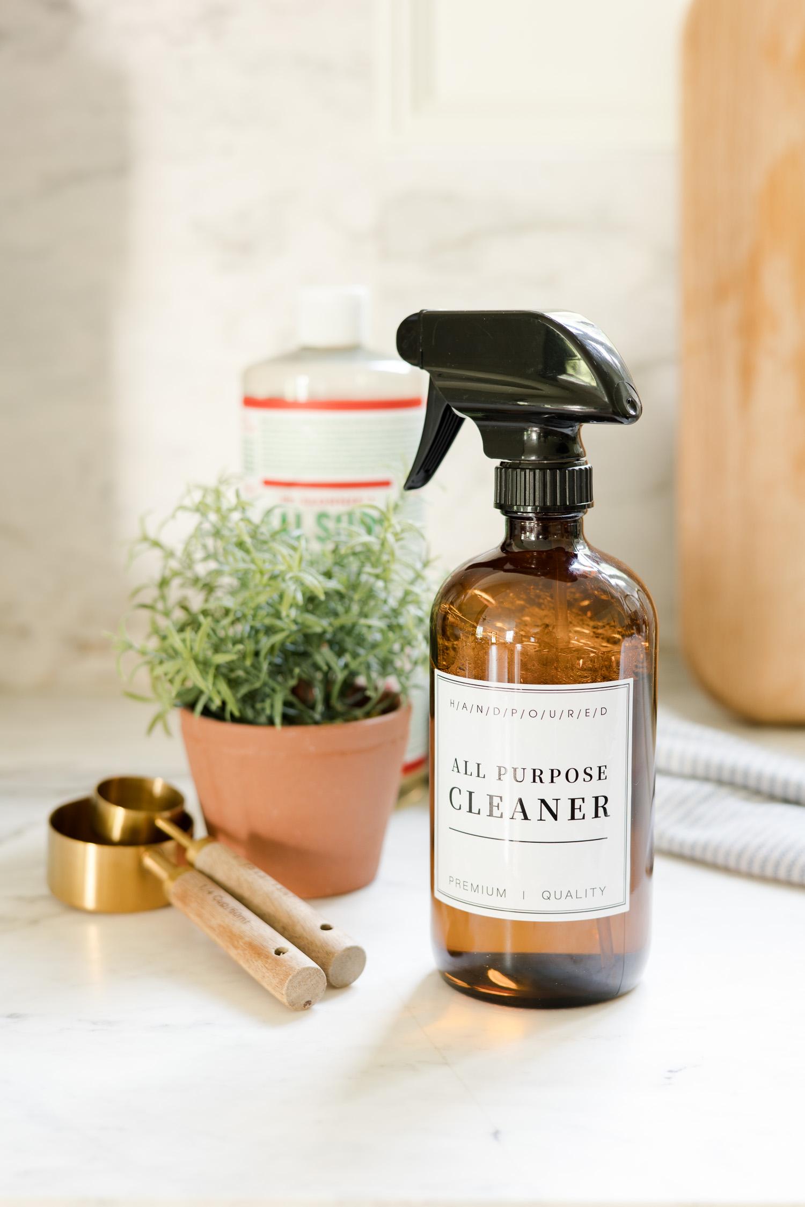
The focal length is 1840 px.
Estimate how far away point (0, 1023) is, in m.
0.592
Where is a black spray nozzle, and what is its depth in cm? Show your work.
Pixel: (516, 390)
Endpoints: (400, 354), (638, 417)
Size in pixels = sqrt((638 - 400)**2 + (417 - 354)**2) = 246 px
Actual size ~ 7.7 cm
Distance from the camera = focal length * actual size / size in pixels = 1840 * 7.7 / 246 = 57.6 cm
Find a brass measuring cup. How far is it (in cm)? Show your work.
Pixel: (227, 871)
Endpoints: (102, 782), (362, 971)
Size in pixels = sqrt((362 - 102)**2 + (971 - 782)**2) = 321 px
Actual size ~ 11.4 cm
Distance from the camera = focal length * actual size / size in pixels = 1840 * 11.4 / 321 = 65.3 cm
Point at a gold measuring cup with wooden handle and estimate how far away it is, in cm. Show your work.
Pixel: (180, 886)
Endpoints: (50, 828), (325, 985)
Size in pixels = sqrt((325 - 50)**2 + (985 - 828)**2) = 317 px
Actual size ~ 11.5 cm
Distance from the camera = focal length * actual size / size in pixels = 1840 * 11.5 / 317 = 66.8 cm
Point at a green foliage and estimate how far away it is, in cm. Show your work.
Pixel: (279, 616)
Endpoints: (124, 620), (426, 616)
Size in pixels = sqrt((426 - 124)**2 + (620 - 616)**2) = 302 px
Actual size ~ 11.5 cm
Distance from the camera = focal length * actual size / size in pixels = 1840 * 11.5 / 302 = 70.1 cm
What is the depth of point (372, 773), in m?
0.679
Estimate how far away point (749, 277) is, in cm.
86.8
